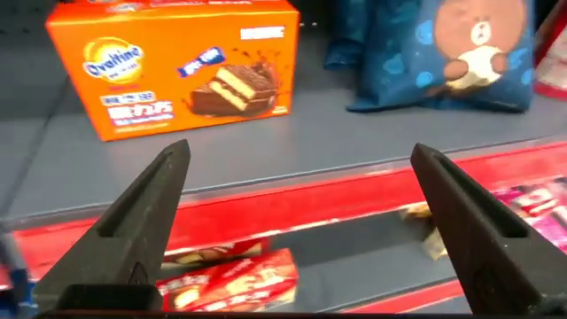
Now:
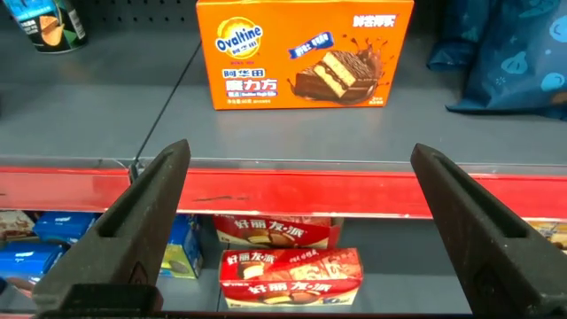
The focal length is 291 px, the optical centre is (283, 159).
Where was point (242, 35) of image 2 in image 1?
[117, 57]
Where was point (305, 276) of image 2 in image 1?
[242, 288]
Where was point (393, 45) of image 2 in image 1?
[286, 55]
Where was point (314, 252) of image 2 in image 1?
[247, 261]
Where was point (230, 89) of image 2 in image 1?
[116, 116]
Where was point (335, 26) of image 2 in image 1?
[223, 40]
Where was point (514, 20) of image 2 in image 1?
[387, 26]
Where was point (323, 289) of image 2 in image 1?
[262, 295]
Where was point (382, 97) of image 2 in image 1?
[284, 106]
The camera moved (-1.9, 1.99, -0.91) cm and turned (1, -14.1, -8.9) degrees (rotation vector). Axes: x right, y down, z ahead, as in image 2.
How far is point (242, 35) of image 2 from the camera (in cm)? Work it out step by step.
Match in image 1: (117, 57)
Lens distortion: small
Without the rotation = (117, 57) rotated by (-1, 14.1, 8.9) degrees = (217, 55)
Shift in x = 217 - 242 = -25 px
Pixels from centre = 217 - 283 = -66 px
Depth = (focal length × move right - pixels from centre × move ahead) / shift = (291 × (-1.9) - (-66) × (-0.91)) / (-25) = (-552.9 - 60.06) / (-25) = -612.96 / (-25) = 24.5 cm
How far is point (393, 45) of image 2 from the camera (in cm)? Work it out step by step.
Match in image 1: (286, 55)
Lens distortion: small
Without the rotation = (286, 55) rotated by (-1, 14.1, 8.9) degrees = (375, 64)
Shift in y = 64 - 45 = 19 px
Pixels from centre = 64 - 159 = -95 px
Depth = (focal length × move down - pixels from centre × move ahead) / shift = (291 × 1.99 - (-95) × (-0.91)) / 19 = (579.09 - 86.45) / 19 = 492.64 / 19 = 25.9 cm
